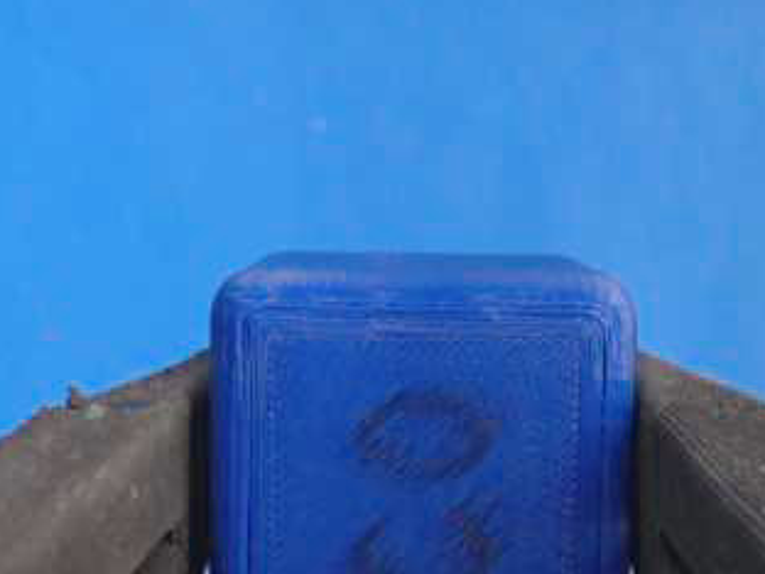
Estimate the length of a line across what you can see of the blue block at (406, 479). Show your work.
Real span ≈ 3.8 cm
Opposite edges: (209, 479), (628, 479)
Span in pixels = 628 - 209 = 419 px
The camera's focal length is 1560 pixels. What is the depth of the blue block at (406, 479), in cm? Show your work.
Depth = focal length * real span / span in pixels = 1560 * 3.8 / 419 = 14.1 cm
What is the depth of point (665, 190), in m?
0.348
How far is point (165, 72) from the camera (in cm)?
34.2
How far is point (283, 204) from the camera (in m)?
0.346
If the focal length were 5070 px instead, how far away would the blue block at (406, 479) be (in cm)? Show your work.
Depth = focal length * real span / span in pixels = 5070 * 3.8 / 419 = 46.0 cm
